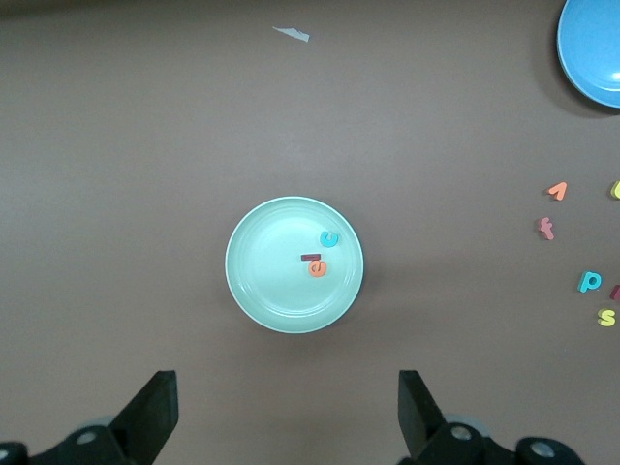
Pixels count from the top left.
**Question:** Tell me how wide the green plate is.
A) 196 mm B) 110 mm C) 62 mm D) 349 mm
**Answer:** A

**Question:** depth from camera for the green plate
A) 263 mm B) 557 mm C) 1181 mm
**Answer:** B

